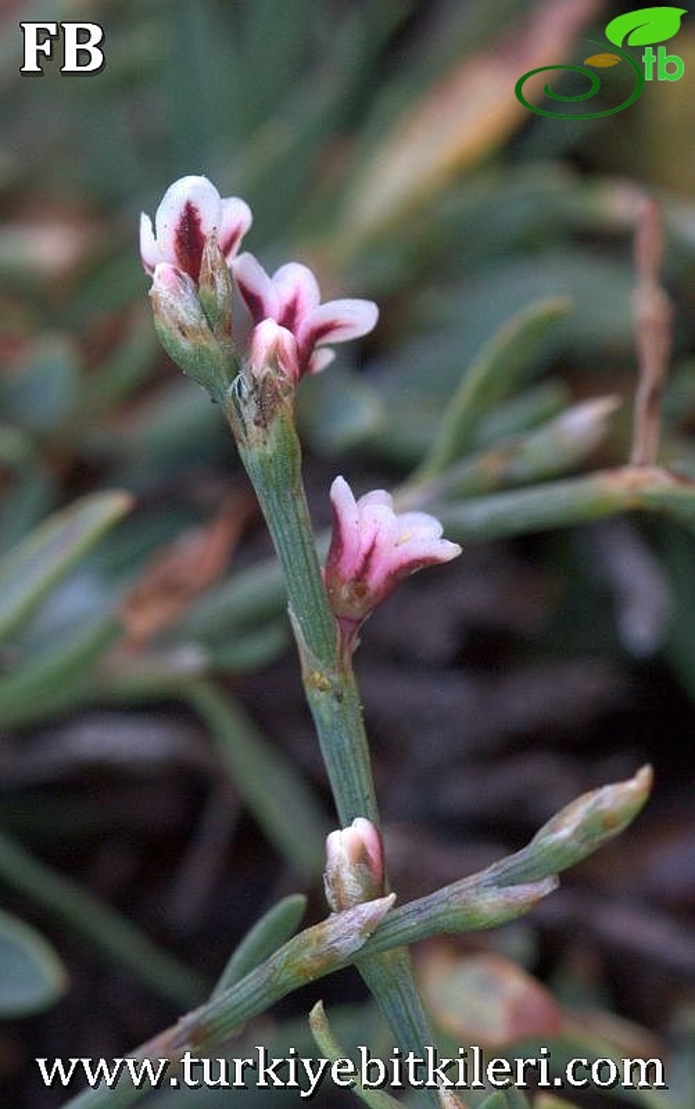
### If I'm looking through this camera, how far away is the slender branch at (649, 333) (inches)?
3.4 in

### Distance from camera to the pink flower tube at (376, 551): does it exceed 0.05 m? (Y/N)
Y

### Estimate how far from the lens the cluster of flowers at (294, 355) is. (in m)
0.062 m

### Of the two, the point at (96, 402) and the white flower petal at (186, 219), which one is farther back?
the point at (96, 402)

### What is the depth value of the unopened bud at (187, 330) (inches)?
2.4 in

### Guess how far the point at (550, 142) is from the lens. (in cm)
12.9 cm

